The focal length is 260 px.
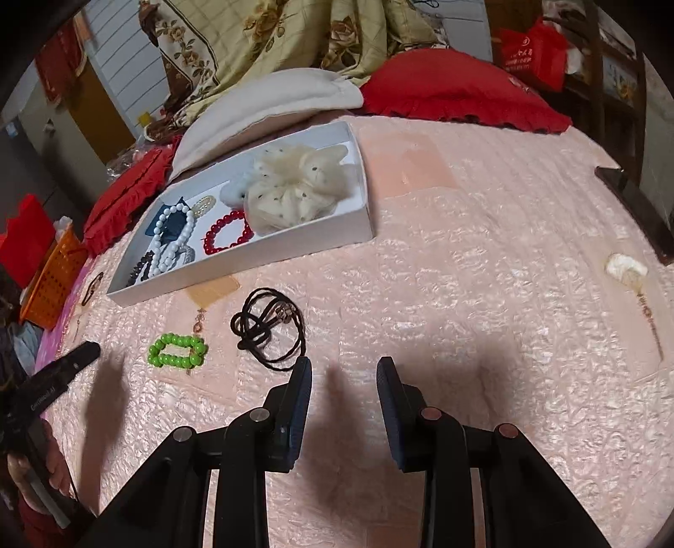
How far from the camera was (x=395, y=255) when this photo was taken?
18.6cm

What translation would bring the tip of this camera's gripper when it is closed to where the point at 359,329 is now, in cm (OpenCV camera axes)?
(1.2, -1.7, 3.4)

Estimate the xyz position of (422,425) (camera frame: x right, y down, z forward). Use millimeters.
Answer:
(27, 41, 74)

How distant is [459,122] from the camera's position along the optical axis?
0.287 m

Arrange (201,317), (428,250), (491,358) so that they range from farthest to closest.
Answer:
(201,317) → (428,250) → (491,358)

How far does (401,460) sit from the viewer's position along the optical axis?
0.067m

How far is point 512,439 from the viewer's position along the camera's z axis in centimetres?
6.2

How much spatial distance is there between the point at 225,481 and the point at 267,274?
177 mm

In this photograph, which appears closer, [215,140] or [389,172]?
[389,172]

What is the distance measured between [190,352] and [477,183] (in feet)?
0.990

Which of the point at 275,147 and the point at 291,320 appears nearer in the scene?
the point at 291,320

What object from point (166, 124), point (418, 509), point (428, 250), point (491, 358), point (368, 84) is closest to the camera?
point (418, 509)

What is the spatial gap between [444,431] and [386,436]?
63 millimetres

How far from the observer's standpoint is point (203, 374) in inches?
6.89

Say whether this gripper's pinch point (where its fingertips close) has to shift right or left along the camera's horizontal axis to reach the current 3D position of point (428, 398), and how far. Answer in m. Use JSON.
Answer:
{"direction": "right", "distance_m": 0.048}

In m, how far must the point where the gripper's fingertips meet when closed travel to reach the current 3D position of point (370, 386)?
0.025

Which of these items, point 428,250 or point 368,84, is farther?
point 368,84

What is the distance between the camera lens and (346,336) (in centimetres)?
16.3

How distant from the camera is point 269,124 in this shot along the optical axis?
0.359 meters

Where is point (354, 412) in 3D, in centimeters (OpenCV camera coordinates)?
(0.9, 6.3, 13.6)

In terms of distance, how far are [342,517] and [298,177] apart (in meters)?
0.260

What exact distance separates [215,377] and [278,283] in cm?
8.7

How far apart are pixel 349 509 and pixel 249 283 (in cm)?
18.3

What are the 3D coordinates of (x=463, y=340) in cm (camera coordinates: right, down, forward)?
(7.4, 2.4, 14.0)

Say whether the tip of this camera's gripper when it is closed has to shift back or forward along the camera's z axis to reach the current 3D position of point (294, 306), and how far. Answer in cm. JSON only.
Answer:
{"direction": "forward", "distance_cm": 5.4}

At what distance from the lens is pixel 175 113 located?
2.244ft

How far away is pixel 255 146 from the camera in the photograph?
40.1 centimetres
